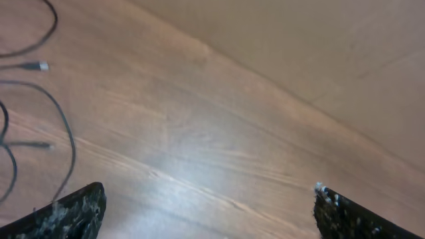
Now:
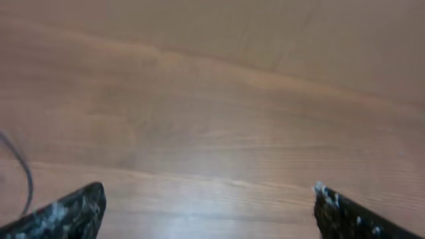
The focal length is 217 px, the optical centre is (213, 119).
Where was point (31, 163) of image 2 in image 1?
[77, 138]
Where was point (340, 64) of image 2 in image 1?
[376, 121]
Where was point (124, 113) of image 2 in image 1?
[163, 110]
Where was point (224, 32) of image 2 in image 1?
[280, 58]
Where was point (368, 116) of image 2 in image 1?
[379, 175]
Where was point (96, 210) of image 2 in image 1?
on the gripper
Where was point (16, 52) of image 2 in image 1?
[82, 17]
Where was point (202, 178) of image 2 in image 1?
[213, 193]
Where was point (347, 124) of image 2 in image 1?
[357, 178]
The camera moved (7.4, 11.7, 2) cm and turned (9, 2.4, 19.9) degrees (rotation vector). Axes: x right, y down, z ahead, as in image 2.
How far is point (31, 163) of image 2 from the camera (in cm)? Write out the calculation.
Match in image 1: (77, 138)
Lens distortion: small
With the camera's turn undone = (77, 138) rotated by (-9, -2.4, -19.9) degrees = (80, 224)
Parallax in y = 224 - 163 = 61 px
Pixels from centre = 224 - 119 = 105 px
Depth = (focal length · move down - pixels from centre · move ahead) / parallax = (217 · 11.7 - 105 · 2) / 61 = (2538.9 - 210) / 61 = 2328.9 / 61 = 38.2 cm
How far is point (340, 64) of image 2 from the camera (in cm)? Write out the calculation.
Match in image 1: (376, 121)
Lens distortion: small
With the camera's turn undone = (376, 121) rotated by (-9, -2.4, -19.9) degrees = (358, 102)
Parallax in y = 102 - 64 = 38 px
Pixels from centre = 102 - 119 = -17 px
Depth = (focal length · move down - pixels from centre · move ahead) / parallax = (217 · 11.7 - (-17) · 2) / 38 = (2538.9 - (-34)) / 38 = 2572.9 / 38 = 67.7 cm
